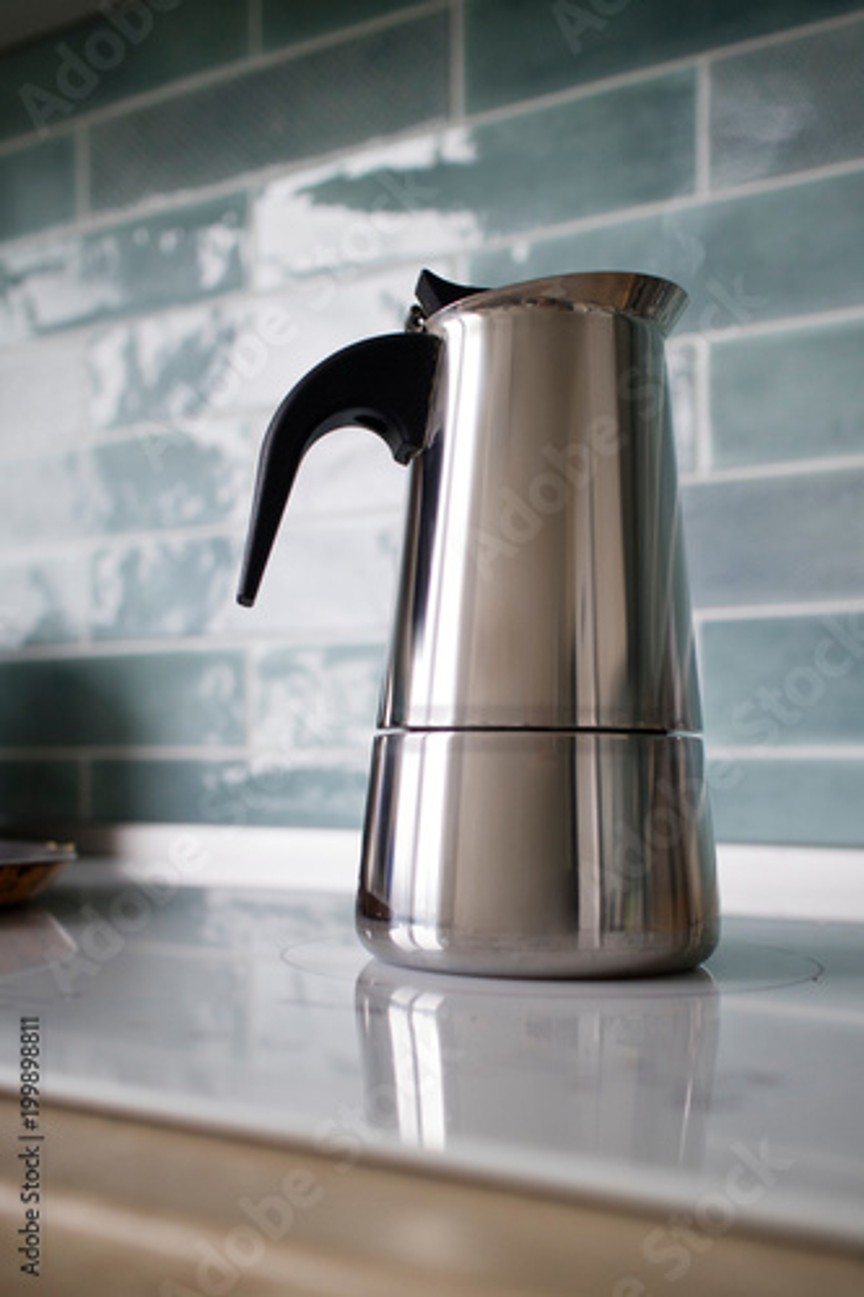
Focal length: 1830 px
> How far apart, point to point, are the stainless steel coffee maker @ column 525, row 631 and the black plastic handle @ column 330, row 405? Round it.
3 inches
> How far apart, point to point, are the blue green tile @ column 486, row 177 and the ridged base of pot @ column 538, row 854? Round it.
14 inches
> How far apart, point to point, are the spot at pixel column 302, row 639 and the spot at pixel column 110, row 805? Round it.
5 inches
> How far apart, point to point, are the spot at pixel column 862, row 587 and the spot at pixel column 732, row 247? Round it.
6 inches
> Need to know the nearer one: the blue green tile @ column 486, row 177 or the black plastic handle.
The black plastic handle
